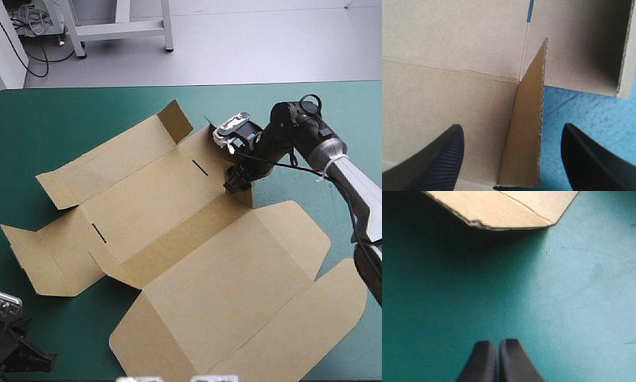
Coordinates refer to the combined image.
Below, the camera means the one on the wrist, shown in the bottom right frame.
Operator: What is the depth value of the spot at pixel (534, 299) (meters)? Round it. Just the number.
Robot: 0.21
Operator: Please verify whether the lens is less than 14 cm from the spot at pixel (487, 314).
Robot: No.
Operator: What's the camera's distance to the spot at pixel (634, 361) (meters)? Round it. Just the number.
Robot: 0.20
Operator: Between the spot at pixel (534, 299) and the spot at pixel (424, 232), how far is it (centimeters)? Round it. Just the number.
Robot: 8
